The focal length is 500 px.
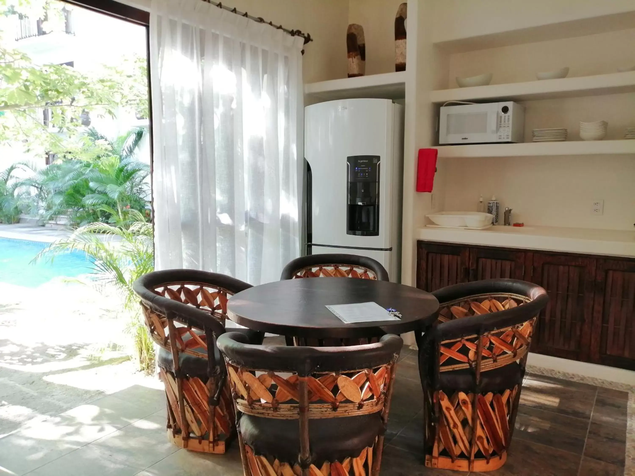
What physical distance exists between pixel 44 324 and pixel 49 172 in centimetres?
174

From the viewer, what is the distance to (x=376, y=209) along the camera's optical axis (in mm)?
3607

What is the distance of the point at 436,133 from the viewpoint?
3879 mm

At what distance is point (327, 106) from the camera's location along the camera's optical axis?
368 cm

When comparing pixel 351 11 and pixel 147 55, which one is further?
pixel 351 11

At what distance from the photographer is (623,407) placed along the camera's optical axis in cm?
275

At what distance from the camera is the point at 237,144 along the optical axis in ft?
10.9

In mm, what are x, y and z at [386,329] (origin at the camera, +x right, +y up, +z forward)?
(246, -328, 1788)

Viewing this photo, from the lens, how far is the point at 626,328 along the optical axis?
9.91ft

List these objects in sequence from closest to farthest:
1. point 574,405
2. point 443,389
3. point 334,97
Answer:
1. point 443,389
2. point 574,405
3. point 334,97

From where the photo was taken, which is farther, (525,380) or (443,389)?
(525,380)

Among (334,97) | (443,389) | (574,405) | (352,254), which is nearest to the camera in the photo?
(443,389)

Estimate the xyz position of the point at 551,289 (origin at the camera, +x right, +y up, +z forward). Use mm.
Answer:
(1500, -329, 3209)

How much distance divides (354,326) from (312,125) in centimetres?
232

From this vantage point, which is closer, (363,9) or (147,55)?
(147,55)

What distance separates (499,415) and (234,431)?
116 cm

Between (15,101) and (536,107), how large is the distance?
11.8 ft

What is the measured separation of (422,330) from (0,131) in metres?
3.19

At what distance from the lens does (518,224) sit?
3830mm

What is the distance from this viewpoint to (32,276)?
19.9 ft

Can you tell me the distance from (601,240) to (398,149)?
4.72ft

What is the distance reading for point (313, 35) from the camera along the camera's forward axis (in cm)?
404

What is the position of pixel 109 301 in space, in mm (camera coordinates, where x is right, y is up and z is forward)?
(-1545, -477, 3730)
